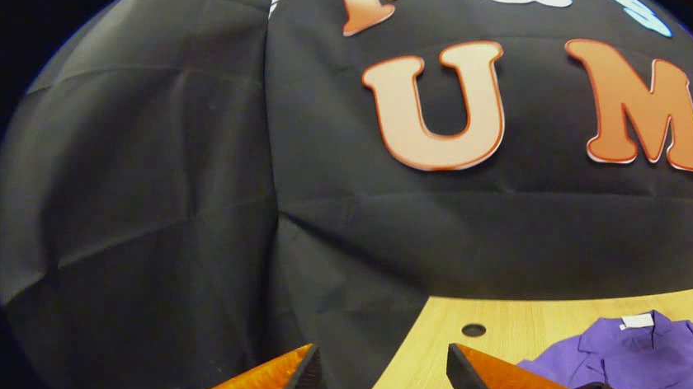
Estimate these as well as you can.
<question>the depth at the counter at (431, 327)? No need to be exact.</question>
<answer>Roughly 53 centimetres.</answer>
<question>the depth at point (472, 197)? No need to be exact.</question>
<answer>Roughly 56 centimetres.</answer>
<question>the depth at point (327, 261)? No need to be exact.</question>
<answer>Roughly 81 centimetres.</answer>
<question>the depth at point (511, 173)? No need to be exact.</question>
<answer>Roughly 50 centimetres.</answer>
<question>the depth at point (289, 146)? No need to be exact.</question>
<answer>Roughly 80 centimetres.</answer>
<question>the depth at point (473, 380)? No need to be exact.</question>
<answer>Roughly 8 centimetres.</answer>
